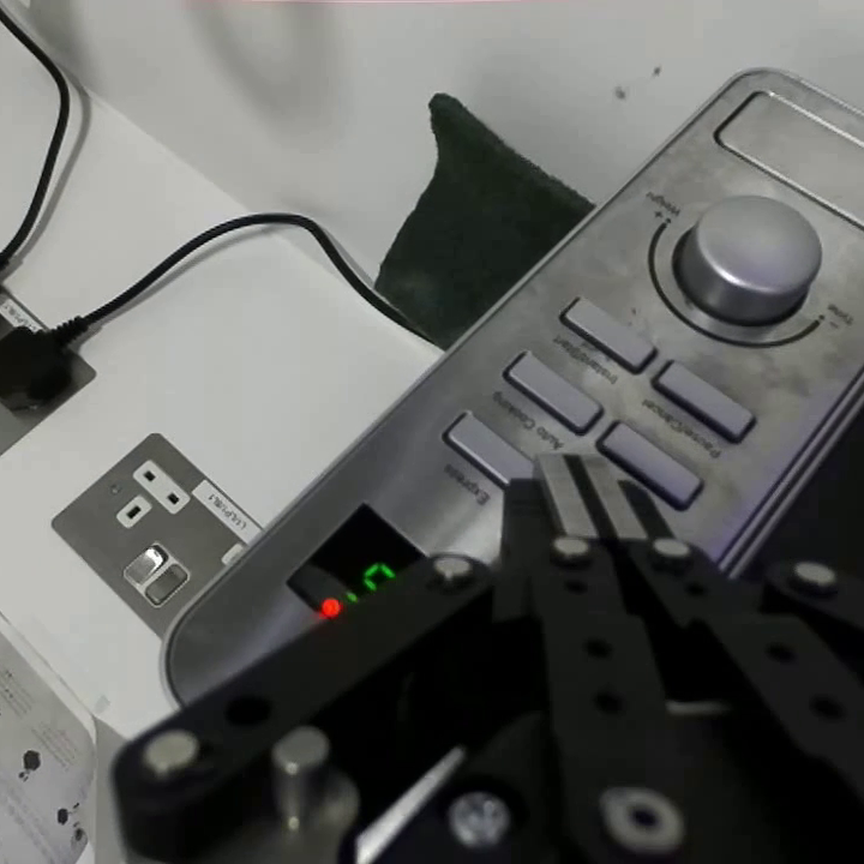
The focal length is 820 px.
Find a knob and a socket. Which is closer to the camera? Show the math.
Knob: at (753, 259), depth ≈ 19.6 cm
Socket: at (125, 510), depth ≈ 50.5 cm
Comparison: 19.6 < 50.5
Closer to the camera: knob
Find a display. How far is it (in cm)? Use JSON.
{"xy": [373, 547], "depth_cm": 17.5}
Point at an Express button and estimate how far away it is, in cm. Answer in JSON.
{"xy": [487, 450], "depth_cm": 18.4}
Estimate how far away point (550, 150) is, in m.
0.35
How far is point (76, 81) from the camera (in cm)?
65.4
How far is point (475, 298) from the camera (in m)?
0.42
